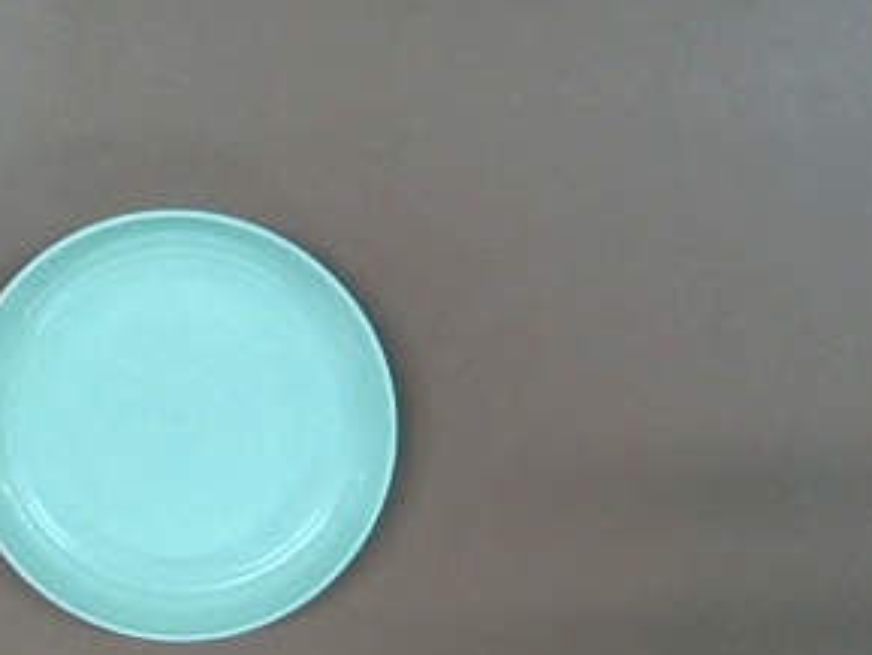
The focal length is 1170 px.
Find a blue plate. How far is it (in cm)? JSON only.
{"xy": [176, 396], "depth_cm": 54.4}
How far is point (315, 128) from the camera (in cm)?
52.3
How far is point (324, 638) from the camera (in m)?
0.581
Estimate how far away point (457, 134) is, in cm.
52.4
